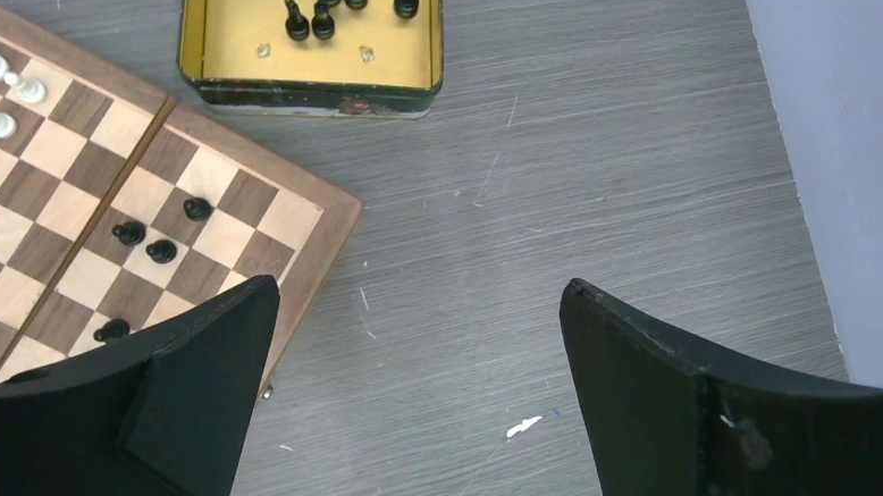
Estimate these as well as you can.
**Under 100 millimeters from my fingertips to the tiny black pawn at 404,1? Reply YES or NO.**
NO.

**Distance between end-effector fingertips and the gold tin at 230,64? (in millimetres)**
288

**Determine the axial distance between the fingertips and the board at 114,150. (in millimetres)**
162

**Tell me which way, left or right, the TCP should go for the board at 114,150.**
left

